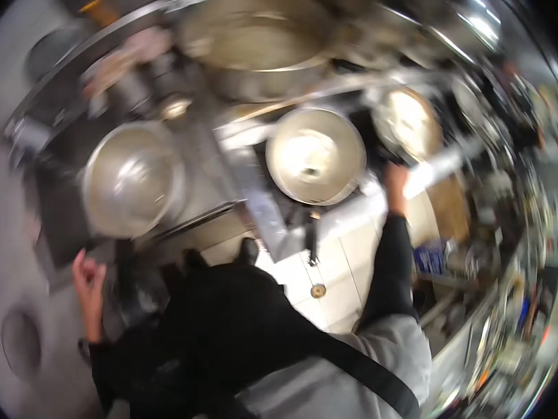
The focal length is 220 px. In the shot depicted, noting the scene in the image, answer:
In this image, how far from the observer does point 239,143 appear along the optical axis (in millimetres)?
688

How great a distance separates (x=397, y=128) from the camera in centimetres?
62.0

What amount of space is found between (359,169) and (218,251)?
1128 mm

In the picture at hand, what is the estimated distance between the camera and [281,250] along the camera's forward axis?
66.6cm

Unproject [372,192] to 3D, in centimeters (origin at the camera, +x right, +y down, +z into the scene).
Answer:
(33.1, -6.0, 71.3)

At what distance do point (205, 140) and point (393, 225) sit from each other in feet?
1.773

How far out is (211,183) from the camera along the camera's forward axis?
1.868ft

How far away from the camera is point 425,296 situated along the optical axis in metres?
1.371

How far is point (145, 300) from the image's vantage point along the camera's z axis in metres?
0.958

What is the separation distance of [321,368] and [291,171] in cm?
59.3

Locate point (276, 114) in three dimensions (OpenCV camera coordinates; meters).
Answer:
(-0.005, -0.300, 0.639)

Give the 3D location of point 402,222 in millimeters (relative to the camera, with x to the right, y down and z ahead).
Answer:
(297, 29, 458)

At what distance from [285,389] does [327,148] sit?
63.0cm

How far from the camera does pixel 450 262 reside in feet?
3.827

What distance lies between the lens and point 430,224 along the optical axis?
1560 mm

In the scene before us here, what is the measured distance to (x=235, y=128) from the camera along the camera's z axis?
2.221ft
